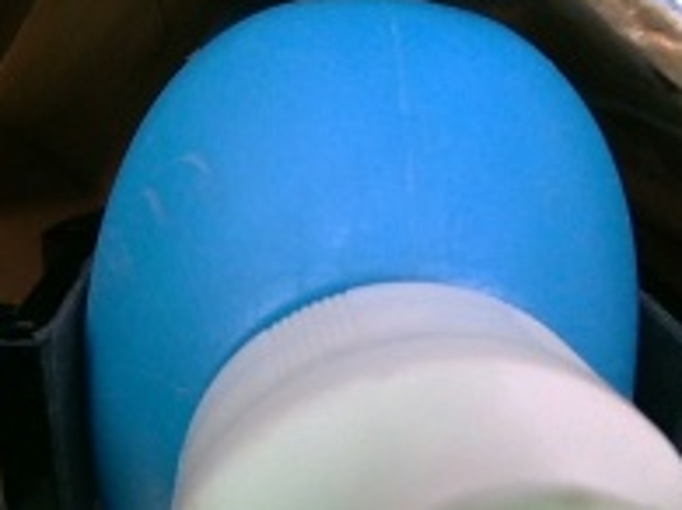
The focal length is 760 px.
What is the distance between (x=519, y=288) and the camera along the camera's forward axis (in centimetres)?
8.0

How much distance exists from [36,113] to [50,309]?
15.0 cm

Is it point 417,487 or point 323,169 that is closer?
point 417,487

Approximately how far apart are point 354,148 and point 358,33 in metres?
0.015

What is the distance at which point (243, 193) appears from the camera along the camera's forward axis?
7.8cm

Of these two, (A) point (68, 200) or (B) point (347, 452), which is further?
(A) point (68, 200)

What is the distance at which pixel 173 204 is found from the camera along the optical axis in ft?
0.269

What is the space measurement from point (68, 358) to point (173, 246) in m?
0.019

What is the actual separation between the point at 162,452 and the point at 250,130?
3.6 cm

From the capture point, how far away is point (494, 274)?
0.257 ft

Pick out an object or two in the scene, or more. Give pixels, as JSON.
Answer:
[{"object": "blue bottle", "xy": [365, 284]}]

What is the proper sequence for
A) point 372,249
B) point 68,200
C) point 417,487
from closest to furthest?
1. point 417,487
2. point 372,249
3. point 68,200

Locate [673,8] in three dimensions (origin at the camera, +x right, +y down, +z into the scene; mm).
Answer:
(28, -21, 66)

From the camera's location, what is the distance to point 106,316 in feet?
0.283

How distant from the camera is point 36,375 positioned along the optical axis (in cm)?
7.9

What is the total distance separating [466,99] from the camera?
8.2cm

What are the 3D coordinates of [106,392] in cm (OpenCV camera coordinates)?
(-2.7, 1.6, 8.6)

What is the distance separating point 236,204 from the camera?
7.9cm
